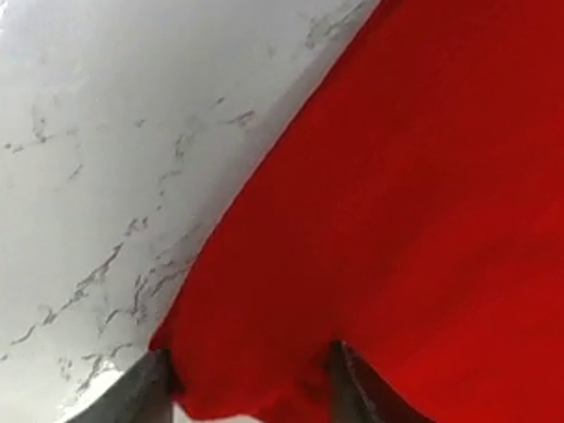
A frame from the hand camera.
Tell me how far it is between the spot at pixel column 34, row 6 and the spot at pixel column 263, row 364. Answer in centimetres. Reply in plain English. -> They're about 7.9 centimetres apart.
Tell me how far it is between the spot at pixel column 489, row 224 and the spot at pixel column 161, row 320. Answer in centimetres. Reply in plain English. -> They're about 6.6 centimetres apart.
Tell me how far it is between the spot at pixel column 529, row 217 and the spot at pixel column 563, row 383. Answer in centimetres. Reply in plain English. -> They're about 4.3 centimetres apart.
